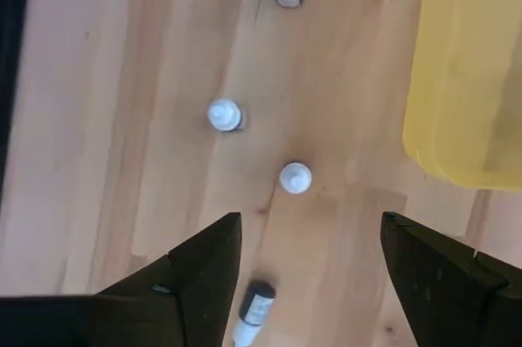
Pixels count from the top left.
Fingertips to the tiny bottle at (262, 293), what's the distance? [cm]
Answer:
11.7 cm.
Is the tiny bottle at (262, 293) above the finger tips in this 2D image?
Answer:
No.
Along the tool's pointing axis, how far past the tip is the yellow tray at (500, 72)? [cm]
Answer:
12.0 cm.
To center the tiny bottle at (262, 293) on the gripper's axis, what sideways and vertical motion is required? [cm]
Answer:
2.7 cm to the left and 8.9 cm down.
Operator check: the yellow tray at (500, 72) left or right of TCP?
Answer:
Right.
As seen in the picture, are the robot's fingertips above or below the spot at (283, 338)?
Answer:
Above.
